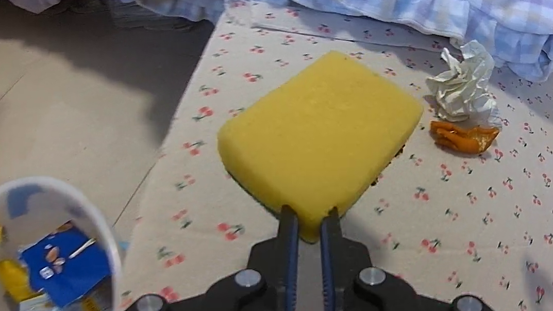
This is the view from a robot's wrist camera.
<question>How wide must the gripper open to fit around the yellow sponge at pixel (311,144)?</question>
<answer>About 59 mm</answer>
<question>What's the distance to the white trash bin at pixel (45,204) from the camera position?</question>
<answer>About 211 mm</answer>
